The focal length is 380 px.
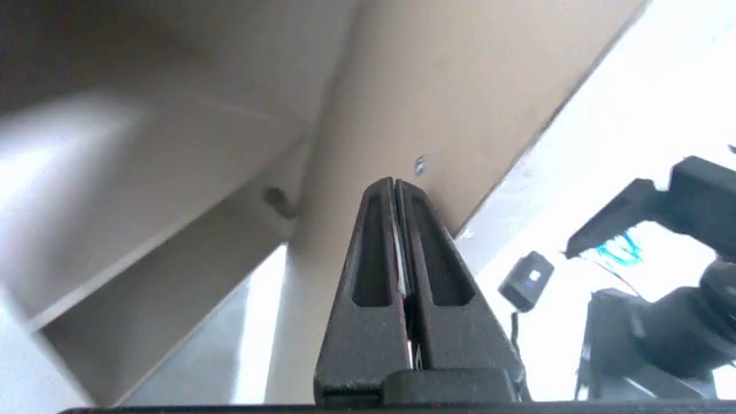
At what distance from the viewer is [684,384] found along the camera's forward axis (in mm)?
347

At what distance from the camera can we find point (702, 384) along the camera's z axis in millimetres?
344

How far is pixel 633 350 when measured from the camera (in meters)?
0.368

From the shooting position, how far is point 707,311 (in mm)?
314

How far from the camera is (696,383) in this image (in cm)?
34.4

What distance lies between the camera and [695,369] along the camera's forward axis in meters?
0.332
